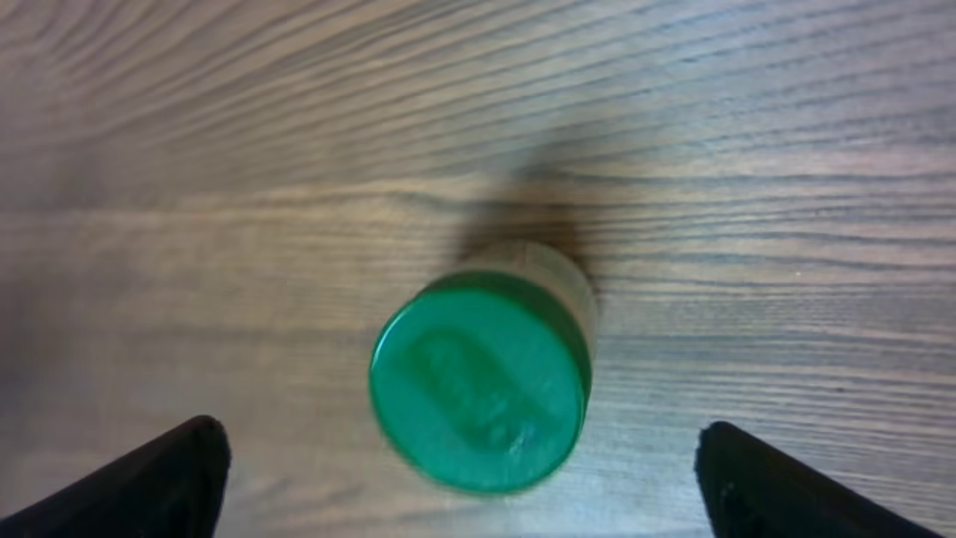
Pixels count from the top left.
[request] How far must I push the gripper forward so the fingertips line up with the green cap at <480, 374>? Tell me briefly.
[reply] 40 mm ahead.
